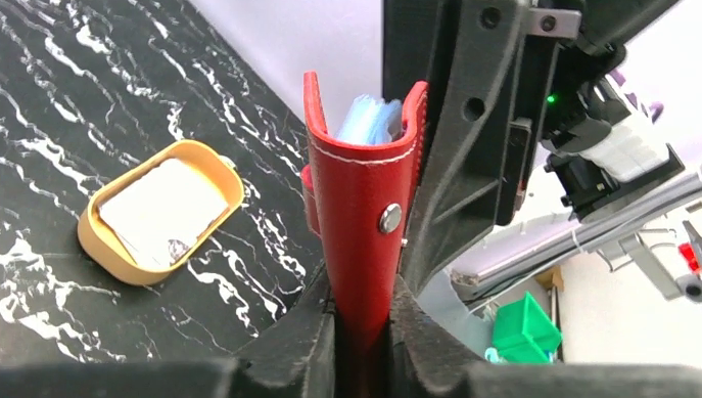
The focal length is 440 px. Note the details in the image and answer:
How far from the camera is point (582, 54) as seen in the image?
259 mm

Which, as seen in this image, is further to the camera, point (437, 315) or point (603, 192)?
point (437, 315)

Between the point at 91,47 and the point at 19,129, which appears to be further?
the point at 91,47

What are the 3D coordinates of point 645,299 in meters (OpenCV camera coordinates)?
(1.775, 0.602, 2.541)

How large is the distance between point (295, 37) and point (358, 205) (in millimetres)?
741

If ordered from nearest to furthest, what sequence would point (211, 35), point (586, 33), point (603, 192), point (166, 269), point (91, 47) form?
point (586, 33) < point (166, 269) < point (603, 192) < point (91, 47) < point (211, 35)

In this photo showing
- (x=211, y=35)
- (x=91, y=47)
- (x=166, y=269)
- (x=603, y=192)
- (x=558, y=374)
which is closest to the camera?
(x=558, y=374)

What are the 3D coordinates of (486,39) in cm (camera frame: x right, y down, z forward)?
(5.0, -5.8, 16.2)

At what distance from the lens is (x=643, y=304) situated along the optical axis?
2.521 m

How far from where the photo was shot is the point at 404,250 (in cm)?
15.8

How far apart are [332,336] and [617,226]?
0.780 m

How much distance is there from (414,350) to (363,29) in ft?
2.347

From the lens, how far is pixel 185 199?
522 mm

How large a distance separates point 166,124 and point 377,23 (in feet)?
1.184

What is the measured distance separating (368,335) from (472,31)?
0.385ft

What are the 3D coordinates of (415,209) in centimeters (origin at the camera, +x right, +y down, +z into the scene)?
(2.4, 0.4, 16.0)

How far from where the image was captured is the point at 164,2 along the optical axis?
2.337 feet

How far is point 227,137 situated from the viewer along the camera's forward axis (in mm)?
650

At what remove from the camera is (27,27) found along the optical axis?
1.705 feet

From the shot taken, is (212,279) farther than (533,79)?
Yes

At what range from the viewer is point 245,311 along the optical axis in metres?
0.516

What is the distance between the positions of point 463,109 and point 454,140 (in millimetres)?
12

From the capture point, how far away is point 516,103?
19.4 cm
